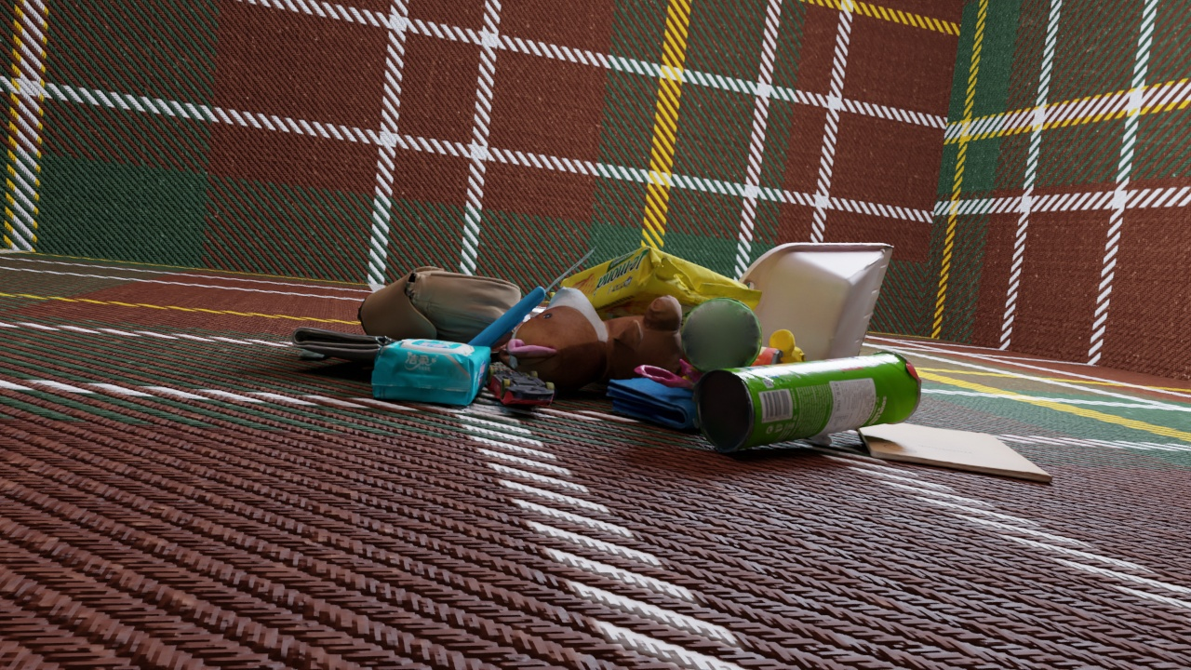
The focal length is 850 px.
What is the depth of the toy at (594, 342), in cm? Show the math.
Edges: (494, 349), (681, 349)
Real size across the view ~ 20.2 cm
Size in pixels = 681 - 494 = 187 px
Depth = focal length * real size / size in pixels = 850 * 20.2 / 187 = 91.8 cm
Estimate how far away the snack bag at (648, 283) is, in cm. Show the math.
Edges: (562, 283), (761, 295)
Real size across the view ~ 24.3 cm
Size in pixels = sqrt((761 - 562)**2 + (295 - 283)**2) = 199 px
Depth = focal length * real size / size in pixels = 850 * 24.3 / 199 = 103.8 cm
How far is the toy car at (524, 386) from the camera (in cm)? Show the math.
Edges: (487, 378), (551, 402)
Real size across the view ~ 6.4 cm
Size in pixels = sqrt((551 - 487)**2 + (402 - 378)**2) = 68 px
Depth = focal length * real size / size in pixels = 850 * 6.4 / 68 = 80.0 cm
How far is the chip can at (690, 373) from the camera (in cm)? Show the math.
Edges: (640, 376), (793, 337)
Real size across the view ~ 18.7 cm
Size in pixels = sqrt((793 - 640)**2 + (376 - 337)**2) = 158 px
Depth = focal length * real size / size in pixels = 850 * 18.7 / 158 = 100.6 cm
